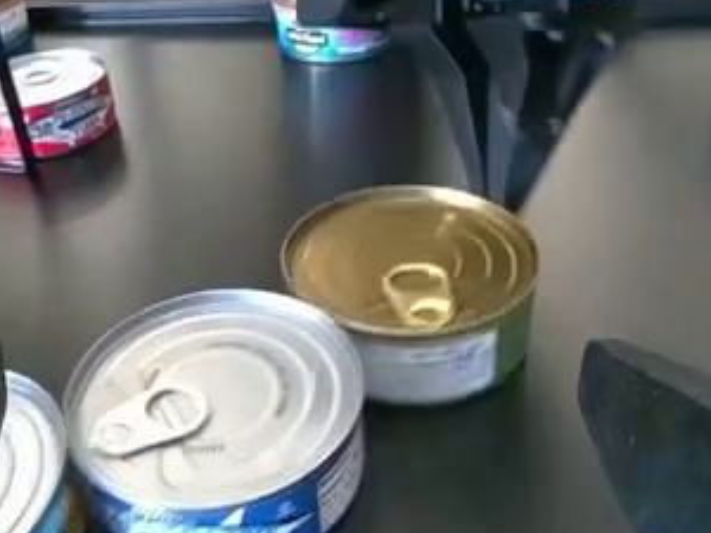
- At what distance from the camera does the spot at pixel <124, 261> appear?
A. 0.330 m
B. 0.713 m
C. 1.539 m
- A. 0.330 m
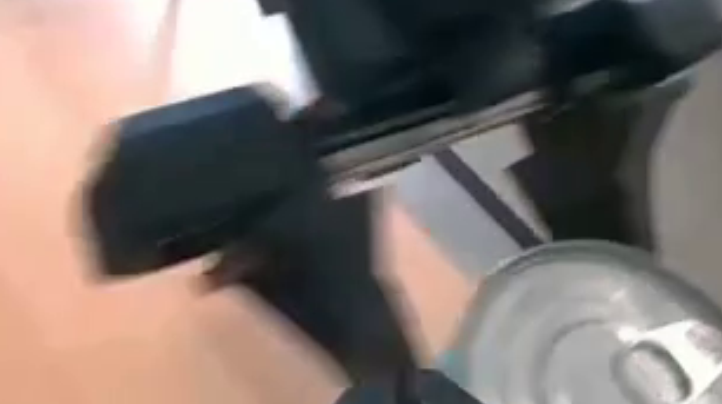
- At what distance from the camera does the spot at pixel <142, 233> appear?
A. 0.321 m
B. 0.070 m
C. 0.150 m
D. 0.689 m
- C. 0.150 m
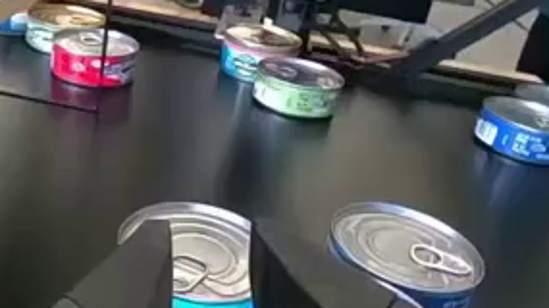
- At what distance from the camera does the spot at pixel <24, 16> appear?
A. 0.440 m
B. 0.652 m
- B. 0.652 m
